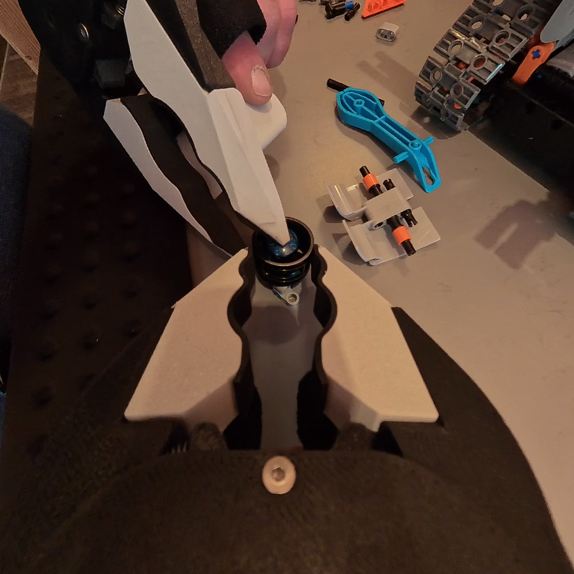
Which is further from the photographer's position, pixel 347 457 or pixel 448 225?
pixel 448 225

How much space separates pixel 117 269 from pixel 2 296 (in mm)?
73

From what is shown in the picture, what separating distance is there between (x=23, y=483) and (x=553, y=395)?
0.246 m

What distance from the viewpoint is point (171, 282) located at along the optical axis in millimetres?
155

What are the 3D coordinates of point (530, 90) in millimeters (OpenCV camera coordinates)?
(132, -107, 155)

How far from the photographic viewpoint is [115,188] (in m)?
0.175

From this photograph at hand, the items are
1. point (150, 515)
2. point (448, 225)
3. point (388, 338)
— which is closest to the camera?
point (150, 515)

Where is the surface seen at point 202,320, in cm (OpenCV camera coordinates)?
(-2.6, 1.0, 8.7)

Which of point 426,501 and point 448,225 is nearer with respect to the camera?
point 426,501

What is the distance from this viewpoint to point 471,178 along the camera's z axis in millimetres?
180

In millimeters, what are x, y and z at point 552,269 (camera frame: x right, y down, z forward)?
(144, -10, 158)

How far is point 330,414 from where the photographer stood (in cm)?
7.6

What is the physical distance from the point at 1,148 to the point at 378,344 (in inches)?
9.82

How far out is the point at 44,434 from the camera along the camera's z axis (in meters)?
0.133

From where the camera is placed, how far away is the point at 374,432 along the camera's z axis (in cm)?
6.5

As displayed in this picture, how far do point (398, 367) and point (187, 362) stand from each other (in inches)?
2.14

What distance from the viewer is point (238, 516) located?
0.150ft

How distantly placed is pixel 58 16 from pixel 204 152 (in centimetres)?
8.4

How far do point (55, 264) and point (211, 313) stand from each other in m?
0.132

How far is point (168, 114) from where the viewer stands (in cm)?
13.9

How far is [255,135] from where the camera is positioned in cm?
11.2

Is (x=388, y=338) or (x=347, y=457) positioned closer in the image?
(x=347, y=457)

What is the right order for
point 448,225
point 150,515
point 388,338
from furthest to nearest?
point 448,225
point 388,338
point 150,515
